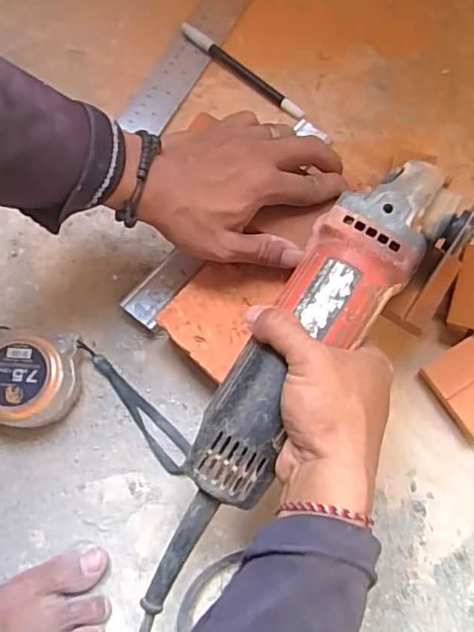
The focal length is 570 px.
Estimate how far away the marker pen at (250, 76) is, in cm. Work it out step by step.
Edges: (181, 25), (301, 118)
Physical size across the line of sight ≈ 14.3 cm
Apparent size = √((301 − 181)² + (118 − 25)²) = 152 px
Depth = focal length × physical size / apparent size = 570 × 14.3 / 152 = 53.6 cm
